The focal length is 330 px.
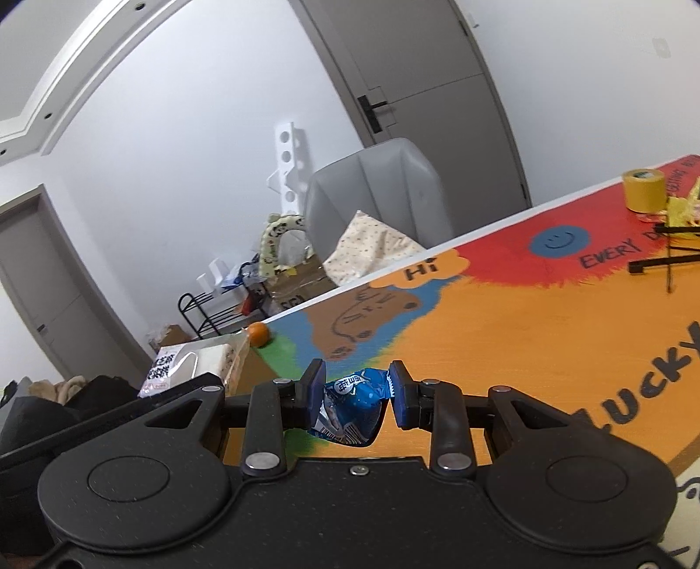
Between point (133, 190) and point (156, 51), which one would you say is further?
point (133, 190)

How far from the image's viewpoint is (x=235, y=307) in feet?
7.450

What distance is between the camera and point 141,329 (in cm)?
243.0

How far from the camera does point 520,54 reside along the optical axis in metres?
1.057

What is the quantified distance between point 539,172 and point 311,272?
4.562 feet

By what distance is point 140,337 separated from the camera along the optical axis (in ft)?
7.882

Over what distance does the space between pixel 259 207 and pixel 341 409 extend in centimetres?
199.7

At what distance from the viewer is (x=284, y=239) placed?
5.675 feet

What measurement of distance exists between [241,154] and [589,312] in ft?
6.459

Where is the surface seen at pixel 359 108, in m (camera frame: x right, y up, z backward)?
(0.006, 1.017, -1.647)

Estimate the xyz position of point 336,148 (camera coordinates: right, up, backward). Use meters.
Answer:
(-0.130, 0.813, -1.767)

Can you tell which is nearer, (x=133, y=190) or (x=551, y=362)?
(x=551, y=362)

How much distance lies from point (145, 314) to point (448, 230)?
8.483ft

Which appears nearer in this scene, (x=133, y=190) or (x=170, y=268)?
(x=133, y=190)

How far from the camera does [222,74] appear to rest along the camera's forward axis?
1538 millimetres

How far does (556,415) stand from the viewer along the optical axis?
72mm

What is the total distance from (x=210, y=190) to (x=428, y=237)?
60.71 inches

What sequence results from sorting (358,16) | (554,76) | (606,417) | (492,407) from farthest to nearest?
1. (358,16)
2. (554,76)
3. (606,417)
4. (492,407)

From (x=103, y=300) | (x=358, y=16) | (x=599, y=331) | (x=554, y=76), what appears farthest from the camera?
(x=103, y=300)

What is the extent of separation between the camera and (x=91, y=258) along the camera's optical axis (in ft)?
6.824

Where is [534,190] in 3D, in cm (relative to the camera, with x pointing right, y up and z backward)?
(105.5, 59.5, -170.3)

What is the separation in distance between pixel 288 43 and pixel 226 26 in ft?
1.464

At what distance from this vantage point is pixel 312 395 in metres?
0.105
